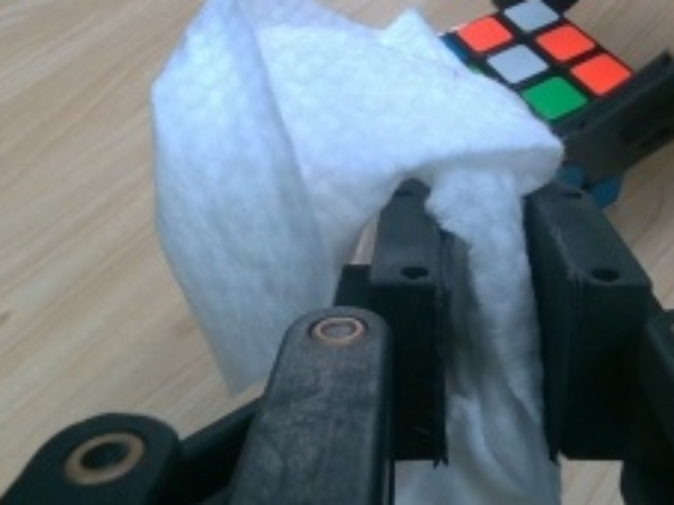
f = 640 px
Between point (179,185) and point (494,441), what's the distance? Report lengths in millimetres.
60

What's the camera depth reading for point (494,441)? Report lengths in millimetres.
88

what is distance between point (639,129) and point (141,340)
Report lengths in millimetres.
169

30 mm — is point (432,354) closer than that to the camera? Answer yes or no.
No

